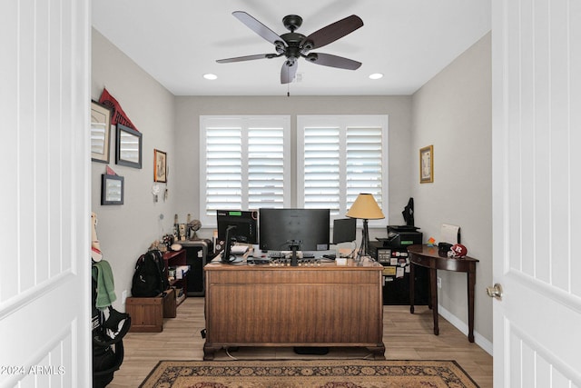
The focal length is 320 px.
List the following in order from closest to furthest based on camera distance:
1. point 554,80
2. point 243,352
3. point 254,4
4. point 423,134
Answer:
point 554,80, point 254,4, point 243,352, point 423,134

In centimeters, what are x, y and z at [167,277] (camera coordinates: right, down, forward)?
(-147, 99, 383)

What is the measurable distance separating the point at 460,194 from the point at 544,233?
98.6 inches

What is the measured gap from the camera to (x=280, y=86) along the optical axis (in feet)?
14.2

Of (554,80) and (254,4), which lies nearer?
(554,80)

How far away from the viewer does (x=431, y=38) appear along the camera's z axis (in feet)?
9.83

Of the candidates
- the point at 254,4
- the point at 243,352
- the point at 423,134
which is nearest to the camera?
the point at 254,4

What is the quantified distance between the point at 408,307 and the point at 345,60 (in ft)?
10.1

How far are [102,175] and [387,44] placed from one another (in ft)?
9.72

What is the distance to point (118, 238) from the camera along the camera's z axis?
320 centimetres

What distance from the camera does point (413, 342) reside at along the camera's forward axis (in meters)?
3.12

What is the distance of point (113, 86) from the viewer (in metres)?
3.12

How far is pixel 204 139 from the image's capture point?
4.78 meters

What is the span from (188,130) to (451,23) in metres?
3.59

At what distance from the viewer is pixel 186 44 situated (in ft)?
10.3

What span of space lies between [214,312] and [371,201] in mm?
1741

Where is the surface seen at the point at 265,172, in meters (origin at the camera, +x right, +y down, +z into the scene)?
(-0.37, -0.32, 4.76)

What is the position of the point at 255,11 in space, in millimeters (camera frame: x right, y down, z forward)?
(-279, -1458, 2572)

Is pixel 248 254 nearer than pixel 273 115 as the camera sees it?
Yes

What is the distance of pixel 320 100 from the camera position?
4.76 metres

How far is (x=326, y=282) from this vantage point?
9.21 ft

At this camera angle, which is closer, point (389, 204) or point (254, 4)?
point (254, 4)

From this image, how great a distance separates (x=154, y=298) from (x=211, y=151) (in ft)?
7.34
